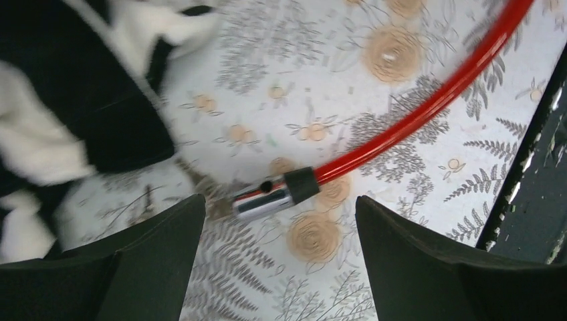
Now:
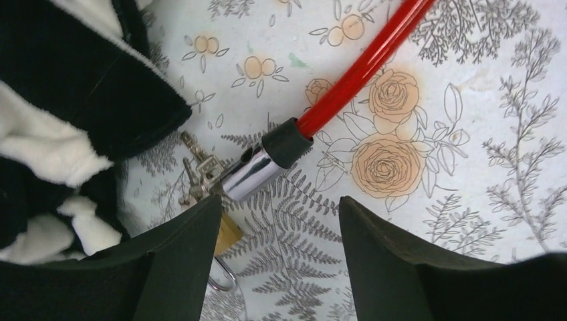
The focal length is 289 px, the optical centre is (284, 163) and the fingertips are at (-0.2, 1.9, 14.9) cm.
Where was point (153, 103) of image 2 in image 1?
[149, 136]
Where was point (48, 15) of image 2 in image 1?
[94, 48]
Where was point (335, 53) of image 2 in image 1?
[300, 144]
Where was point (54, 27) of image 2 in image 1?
[94, 57]
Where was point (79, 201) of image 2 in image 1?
[26, 196]
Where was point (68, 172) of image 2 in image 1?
[48, 171]
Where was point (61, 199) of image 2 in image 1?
[12, 189]
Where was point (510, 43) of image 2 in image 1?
[408, 177]
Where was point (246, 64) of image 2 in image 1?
[231, 129]
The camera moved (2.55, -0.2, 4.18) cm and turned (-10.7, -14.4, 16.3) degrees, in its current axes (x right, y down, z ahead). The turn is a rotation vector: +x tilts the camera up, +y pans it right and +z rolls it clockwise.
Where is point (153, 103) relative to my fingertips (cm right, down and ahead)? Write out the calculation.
Same point in image 1: (149, 136)
Lens distortion: small
Corrected for the turn = (149, 136) rotated by (10.7, 14.4, -16.3) degrees = (218, 112)
Shift in x = 218 - 153 = 65 px
Pixels from centre = 218 - 284 = -66 px
Depth = (focal length * move right - pixels from centre * move ahead) / shift = (289 * 2.55 - (-66) * 4.18) / 65 = (736.95 - (-275.88)) / 65 = 1012.83 / 65 = 15.6 cm
Right of the camera = (x - centre x) * depth / focal length = (153 - 284) * 15.6 / 289 = -7.1 cm
Down from the camera = (y - centre y) * depth / focal length = (103 - 163) * 15.6 / 289 = -3.2 cm
From the fingertips = (right, down, depth) - fingertips = (-7.1, -3.2, 15.6) - (-0.2, 1.9, 14.9) = (-6.9, -5.1, 0.7) cm
Would the fingertips close on that exact spot? no
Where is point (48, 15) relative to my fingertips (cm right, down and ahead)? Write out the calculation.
Same point in image 1: (94, 48)
Lens distortion: small
Corrected for the turn = (94, 48) rotated by (10.7, 14.4, -16.3) degrees = (146, 48)
Shift in x = 146 - 48 = 98 px
Pixels from centre = 146 - 284 = -138 px
Depth = (focal length * move right - pixels from centre * move ahead) / shift = (289 * 2.55 - (-138) * 4.18) / 98 = (736.95 - (-576.84)) / 98 = 1313.79 / 98 = 13.4 cm
Right of the camera ≈ -11.1 cm
Down from the camera ≈ -7.0 cm
From the fingertips = (right, down, depth) - fingertips = (-11.1, -7.0, 13.4) - (-0.2, 1.9, 14.9) = (-10.9, -8.9, -1.5) cm
Would the fingertips close on that exact spot? no
